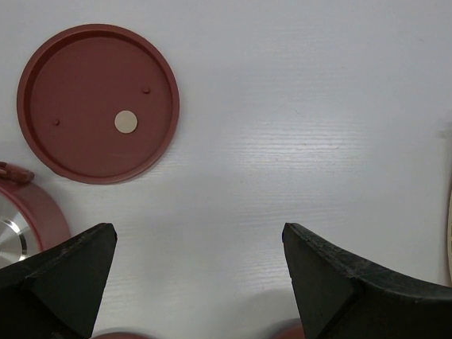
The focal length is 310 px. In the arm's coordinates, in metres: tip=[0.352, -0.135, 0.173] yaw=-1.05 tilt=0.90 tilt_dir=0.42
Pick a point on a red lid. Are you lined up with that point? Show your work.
Red lid: pixel (99, 98)
Spot straight below the gripper: (184, 211)
Offset right in the image ≈ -0.079 m
Offset up in the image ≈ 0.107 m
Image right, in the arm's axes = (cos(yaw), sin(yaw)) = (cos(-1.05), sin(-1.05)) = (0.498, -0.867)
Image up, in the arm's axes = (-sin(yaw), cos(yaw)) = (0.867, 0.498)
Move = offset right * image right + offset up * image up = -0.079 * (0.498, -0.867) + 0.107 * (0.867, 0.498) = (0.053, 0.122) m
New position = tip + move = (0.352, -0.135) + (0.053, 0.122) = (0.405, -0.013) m
Length of the move = sqrt(0.053^2 + 0.122^2) = 0.133 m
Lined up (within 0.02 m)? 0.133 >= 0.02, so no
